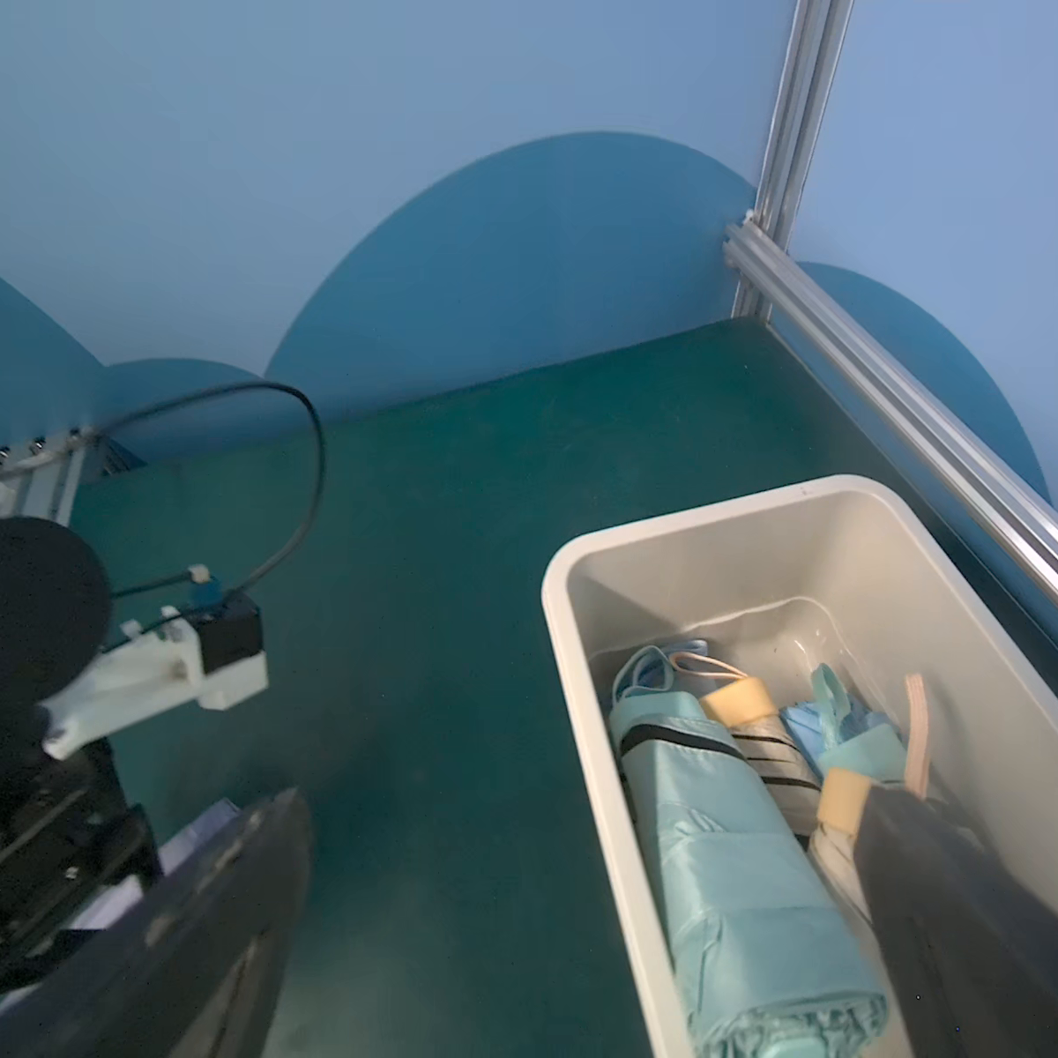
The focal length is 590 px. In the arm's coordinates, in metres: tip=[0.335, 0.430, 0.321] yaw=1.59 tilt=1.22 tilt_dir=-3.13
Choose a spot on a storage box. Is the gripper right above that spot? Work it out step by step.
Storage box: at (781, 567)
Going straight down, the gripper lands at: (570, 1020)
Error right in the image ~ 0.130 m
Error up in the image ~ 0.201 m
Image right, in the arm's axes = (cos(yaw), sin(yaw)) = (cos(1.59), sin(1.59)) = (-0.019, 1.000)
Image up, in the arm's axes = (-sin(yaw), cos(yaw)) = (-1.000, -0.019)
Move = error right * image right + error up * image up = 0.130 * (-0.019, 1.000) + 0.201 * (-1.000, -0.019) = (-0.203, 0.126) m
Target = tip + move = (0.335, 0.430) + (-0.203, 0.126) = (0.132, 0.556) m
Distance to move = sqrt((-0.203)**2 + 0.126**2) = 0.239 m
Lined up (within 0.02 m)? 0.239 >= 0.02, so no
